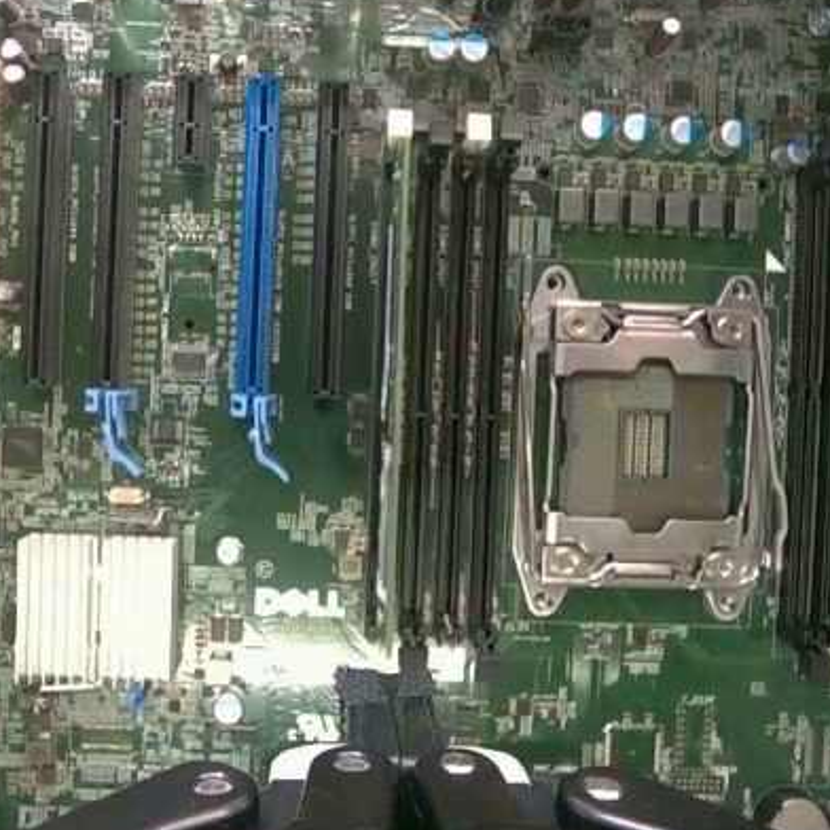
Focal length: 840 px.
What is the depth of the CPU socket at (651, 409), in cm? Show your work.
Actual size ≈ 8.3 cm
Edge pixels: (648, 588), (654, 306)
Apparent size = √((654 - 648)² + (588 - 306)²) = 282 px
Depth = focal length × actual size / apparent size = 840 × 8.3 / 282 = 24.7 cm
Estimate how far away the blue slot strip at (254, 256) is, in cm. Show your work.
Actual size ≈ 10.8 cm
Edge pixels: (250, 79), (260, 464)
Apparent size = √((260 - 250)² + (464 - 79)²) = 385 px
Depth = focal length × actual size / apparent size = 840 × 10.8 / 385 = 23.6 cm
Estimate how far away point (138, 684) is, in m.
0.24
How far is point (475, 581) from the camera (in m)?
0.25
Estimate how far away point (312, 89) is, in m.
0.25
